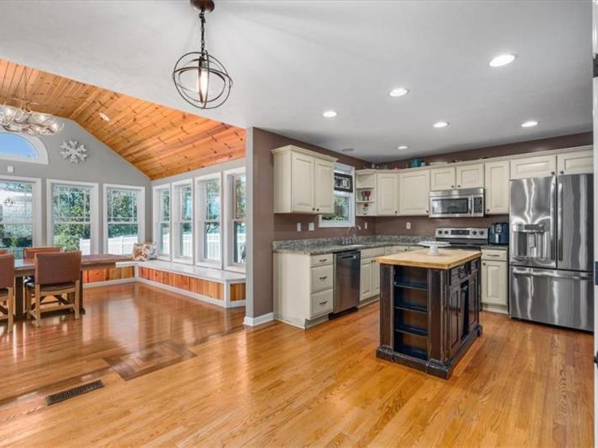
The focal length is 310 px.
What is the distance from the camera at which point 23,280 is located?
4.23 meters

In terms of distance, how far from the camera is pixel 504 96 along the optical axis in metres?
3.07

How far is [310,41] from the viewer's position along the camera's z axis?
6.89ft

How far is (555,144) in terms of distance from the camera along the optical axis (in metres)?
4.51

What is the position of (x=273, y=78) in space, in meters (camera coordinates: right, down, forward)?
(-0.22, -1.23, 2.62)

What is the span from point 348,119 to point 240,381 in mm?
2967

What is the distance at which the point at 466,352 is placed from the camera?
3.07 metres

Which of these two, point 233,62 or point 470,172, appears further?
point 470,172

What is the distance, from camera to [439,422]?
6.62ft

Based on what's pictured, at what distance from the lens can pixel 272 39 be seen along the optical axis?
6.76 feet

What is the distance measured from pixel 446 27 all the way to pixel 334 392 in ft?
8.52

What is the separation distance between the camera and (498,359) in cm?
292

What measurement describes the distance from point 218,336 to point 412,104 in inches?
129

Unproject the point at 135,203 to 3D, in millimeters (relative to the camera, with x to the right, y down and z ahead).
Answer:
(-3889, -490, 7217)

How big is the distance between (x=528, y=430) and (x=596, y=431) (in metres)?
1.07

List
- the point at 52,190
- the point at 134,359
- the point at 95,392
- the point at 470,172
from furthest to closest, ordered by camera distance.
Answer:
the point at 52,190 → the point at 470,172 → the point at 134,359 → the point at 95,392

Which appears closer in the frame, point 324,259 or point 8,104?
point 324,259

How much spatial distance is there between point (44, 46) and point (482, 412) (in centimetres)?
385

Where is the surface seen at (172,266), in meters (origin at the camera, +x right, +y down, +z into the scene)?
(-2.54, 0.86, 6.14)

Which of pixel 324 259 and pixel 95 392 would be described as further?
pixel 324 259

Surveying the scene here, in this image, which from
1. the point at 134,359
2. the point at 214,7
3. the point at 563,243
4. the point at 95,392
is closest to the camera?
the point at 214,7

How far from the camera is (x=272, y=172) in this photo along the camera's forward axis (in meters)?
4.16

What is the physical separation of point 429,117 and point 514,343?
2.60 m
